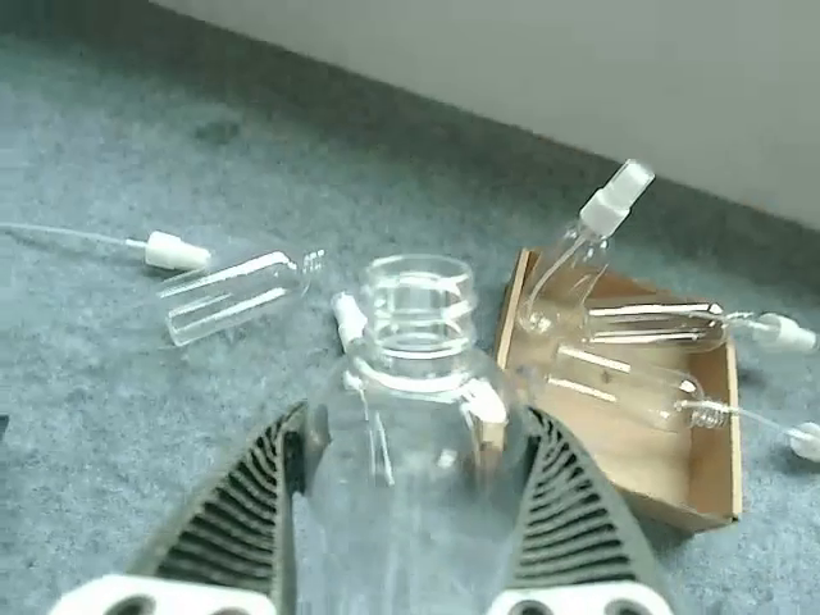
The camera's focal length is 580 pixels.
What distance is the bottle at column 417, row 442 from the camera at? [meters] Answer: 0.109m
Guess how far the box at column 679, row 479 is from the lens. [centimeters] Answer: 35.7cm
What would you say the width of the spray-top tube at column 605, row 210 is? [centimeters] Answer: 1.8cm
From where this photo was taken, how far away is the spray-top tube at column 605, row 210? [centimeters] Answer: 32.4cm
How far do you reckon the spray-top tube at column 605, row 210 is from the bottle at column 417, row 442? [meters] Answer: 0.251m
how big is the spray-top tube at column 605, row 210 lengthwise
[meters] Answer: 0.045m
